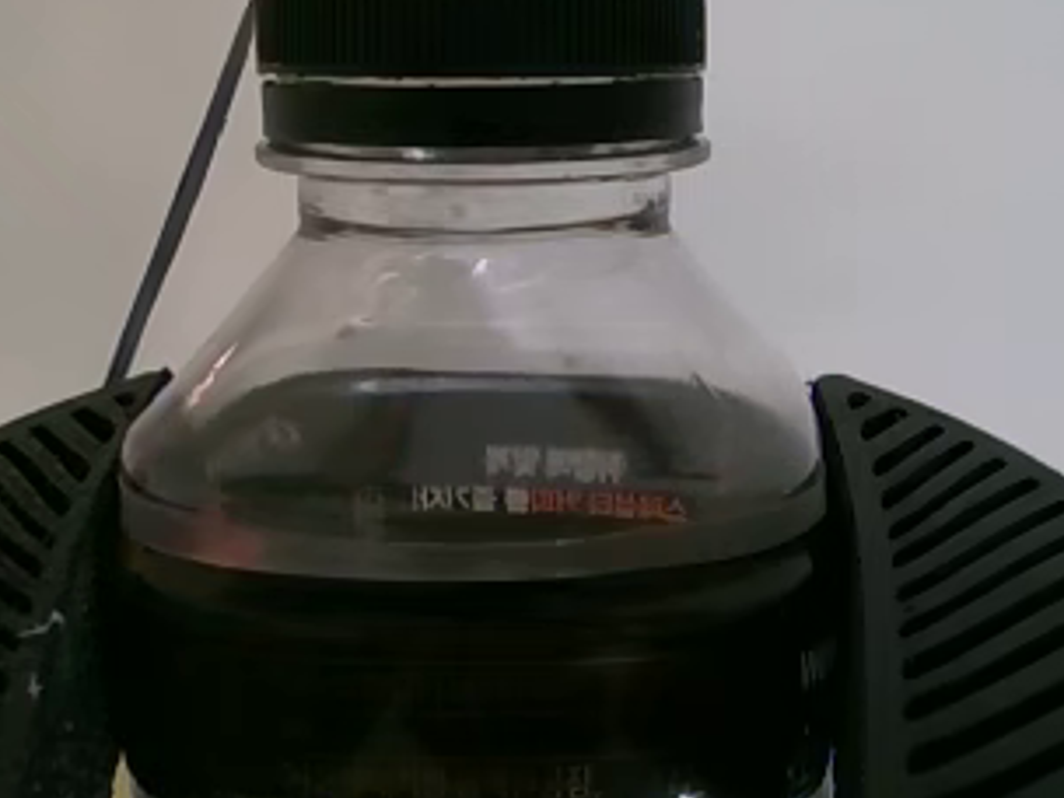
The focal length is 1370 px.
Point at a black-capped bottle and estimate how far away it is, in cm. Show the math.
Pixel: (467, 789)
Opposite edges: (117, 584), (827, 584)
Apparent size = 827 − 117 = 710 px
Actual size ≈ 5.3 cm
Distance from the camera = focal length × actual size / apparent size = 1370 × 5.3 / 710 = 10.2 cm
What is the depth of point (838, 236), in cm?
77.7
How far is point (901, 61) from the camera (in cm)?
65.8
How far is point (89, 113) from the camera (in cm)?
50.4
